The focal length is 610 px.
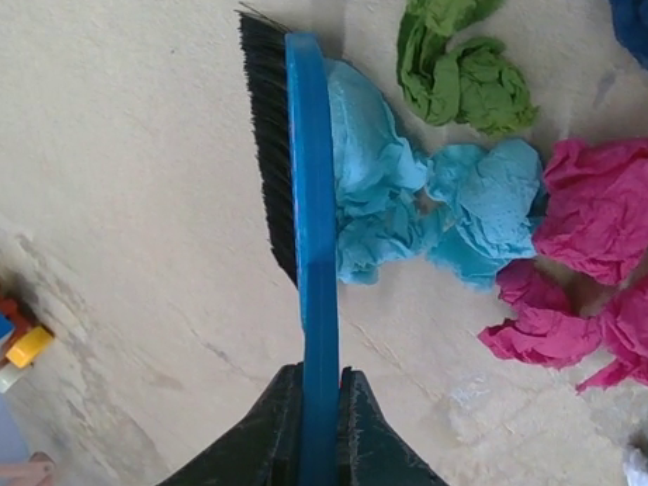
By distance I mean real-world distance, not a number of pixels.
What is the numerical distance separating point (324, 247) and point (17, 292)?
0.328 metres

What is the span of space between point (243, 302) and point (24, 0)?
14.6 centimetres

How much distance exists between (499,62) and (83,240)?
23.8 centimetres

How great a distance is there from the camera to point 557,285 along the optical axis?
0.599 ft

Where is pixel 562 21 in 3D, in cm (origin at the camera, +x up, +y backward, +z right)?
(5.4, -14.8, 5.9)

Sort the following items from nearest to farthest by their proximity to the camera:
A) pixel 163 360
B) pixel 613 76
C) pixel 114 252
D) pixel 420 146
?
1. pixel 613 76
2. pixel 420 146
3. pixel 114 252
4. pixel 163 360

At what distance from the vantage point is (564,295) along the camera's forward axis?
0.597 ft

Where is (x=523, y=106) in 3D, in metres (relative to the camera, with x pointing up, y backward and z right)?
(0.034, -0.148, 0.049)

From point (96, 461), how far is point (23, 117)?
332 mm

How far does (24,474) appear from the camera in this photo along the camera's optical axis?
0.483 meters

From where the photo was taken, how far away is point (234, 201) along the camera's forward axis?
242 mm

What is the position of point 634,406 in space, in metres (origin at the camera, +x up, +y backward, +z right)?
(-0.057, -0.201, 0.109)

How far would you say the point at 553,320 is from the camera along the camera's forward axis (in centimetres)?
17.1

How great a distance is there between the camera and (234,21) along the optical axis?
0.196 meters

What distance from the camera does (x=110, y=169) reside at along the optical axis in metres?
0.270

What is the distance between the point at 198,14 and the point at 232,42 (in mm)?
14

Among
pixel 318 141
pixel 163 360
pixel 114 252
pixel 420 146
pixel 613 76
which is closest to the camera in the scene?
pixel 318 141

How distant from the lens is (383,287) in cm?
22.8

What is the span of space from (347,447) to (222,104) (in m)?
0.154

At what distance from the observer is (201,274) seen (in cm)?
28.0

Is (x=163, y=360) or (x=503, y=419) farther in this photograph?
(x=163, y=360)

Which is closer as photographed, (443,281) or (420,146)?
(420,146)
